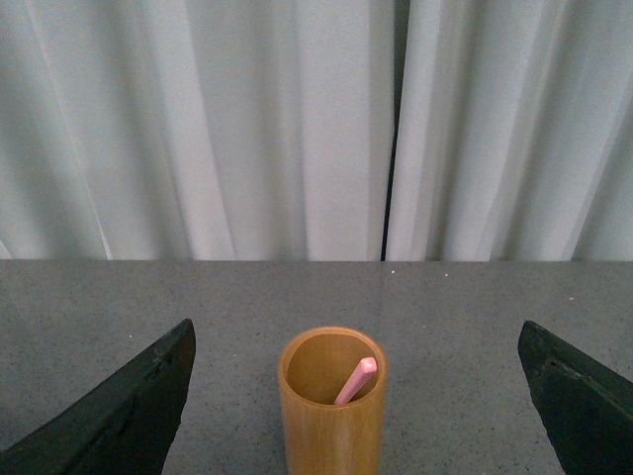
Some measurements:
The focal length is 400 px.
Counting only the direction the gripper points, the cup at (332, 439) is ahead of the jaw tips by 8.8 centimeters.
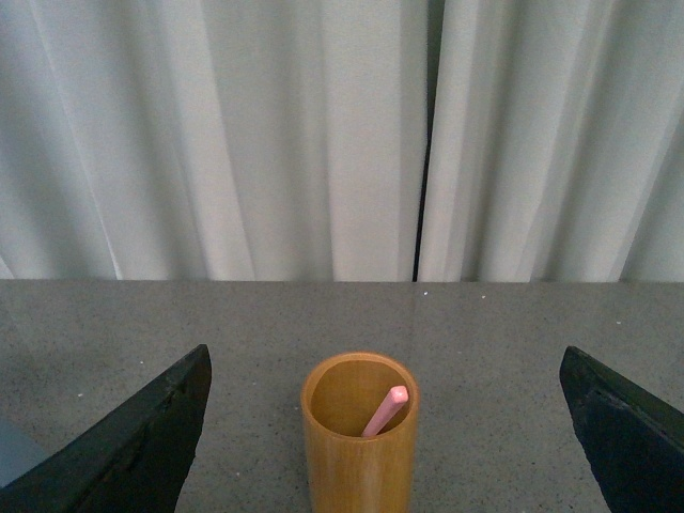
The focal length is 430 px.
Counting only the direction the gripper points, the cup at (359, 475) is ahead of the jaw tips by 8.8 centimeters.
